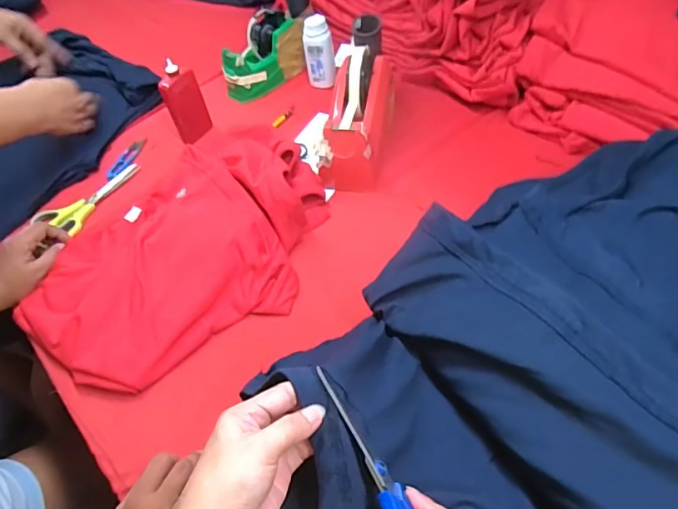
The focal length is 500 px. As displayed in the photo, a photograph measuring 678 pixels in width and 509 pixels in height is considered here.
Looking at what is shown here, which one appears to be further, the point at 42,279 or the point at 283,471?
the point at 42,279

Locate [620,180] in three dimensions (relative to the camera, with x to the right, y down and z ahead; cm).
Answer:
(27.6, -6.8, 52.1)

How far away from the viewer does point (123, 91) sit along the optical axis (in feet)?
2.925

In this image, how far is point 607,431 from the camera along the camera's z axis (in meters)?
0.314

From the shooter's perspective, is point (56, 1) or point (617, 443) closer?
point (617, 443)

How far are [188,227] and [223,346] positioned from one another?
0.525 ft

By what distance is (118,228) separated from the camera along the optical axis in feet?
2.172

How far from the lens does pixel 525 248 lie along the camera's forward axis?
0.427 m

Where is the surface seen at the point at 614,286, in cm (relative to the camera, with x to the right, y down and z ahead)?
(20.0, 2.7, 37.5)

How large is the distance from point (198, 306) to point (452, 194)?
357 mm

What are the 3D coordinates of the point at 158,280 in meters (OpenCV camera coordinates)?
(-0.214, 0.034, 0.579)

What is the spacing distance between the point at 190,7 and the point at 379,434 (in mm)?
1156

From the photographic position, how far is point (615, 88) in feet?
2.093

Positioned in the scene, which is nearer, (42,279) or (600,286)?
(600,286)

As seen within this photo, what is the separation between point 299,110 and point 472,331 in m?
0.554

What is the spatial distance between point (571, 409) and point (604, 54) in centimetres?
48.4

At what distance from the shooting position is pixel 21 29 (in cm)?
96.9

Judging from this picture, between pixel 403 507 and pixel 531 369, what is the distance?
13.3 cm

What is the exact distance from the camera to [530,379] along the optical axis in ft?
1.164

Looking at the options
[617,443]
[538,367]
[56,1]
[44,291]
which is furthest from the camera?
[56,1]

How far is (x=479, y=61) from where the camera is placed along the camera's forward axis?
742 millimetres

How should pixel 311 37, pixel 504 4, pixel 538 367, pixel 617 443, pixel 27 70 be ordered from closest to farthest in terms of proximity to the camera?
pixel 617 443 < pixel 538 367 < pixel 504 4 < pixel 311 37 < pixel 27 70

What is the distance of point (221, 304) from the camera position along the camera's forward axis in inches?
22.59
